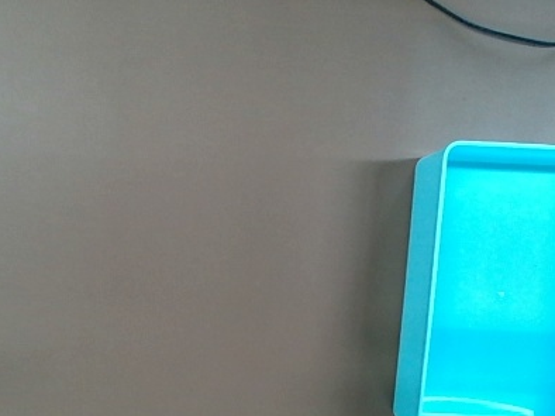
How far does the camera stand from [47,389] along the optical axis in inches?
23.18

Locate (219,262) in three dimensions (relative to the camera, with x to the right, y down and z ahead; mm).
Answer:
(-66, 62, 604)

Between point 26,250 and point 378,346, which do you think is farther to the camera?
point 378,346

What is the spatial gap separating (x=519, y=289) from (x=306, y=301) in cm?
24.4

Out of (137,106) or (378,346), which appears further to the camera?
(378,346)

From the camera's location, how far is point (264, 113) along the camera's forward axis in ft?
1.98

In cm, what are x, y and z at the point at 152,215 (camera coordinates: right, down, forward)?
(-13.8, 0.8, 59.4)

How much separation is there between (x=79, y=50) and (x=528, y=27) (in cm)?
48.0

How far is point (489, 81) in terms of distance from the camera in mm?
627

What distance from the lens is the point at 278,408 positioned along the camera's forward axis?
62.0 centimetres

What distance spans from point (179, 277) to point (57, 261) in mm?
138

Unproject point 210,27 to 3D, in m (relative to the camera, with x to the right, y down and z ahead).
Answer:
(-0.072, -0.190, 0.592)

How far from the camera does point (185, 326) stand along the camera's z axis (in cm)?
60.3

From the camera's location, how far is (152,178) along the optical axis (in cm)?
59.2

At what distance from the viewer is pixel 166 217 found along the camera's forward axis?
1.954 feet

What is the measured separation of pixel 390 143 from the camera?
24.37 inches

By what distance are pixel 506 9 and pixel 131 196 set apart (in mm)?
448

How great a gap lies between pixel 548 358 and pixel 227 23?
1.729ft

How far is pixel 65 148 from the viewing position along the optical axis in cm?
58.0

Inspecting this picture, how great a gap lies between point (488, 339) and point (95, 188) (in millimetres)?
479

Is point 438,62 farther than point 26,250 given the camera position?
Yes
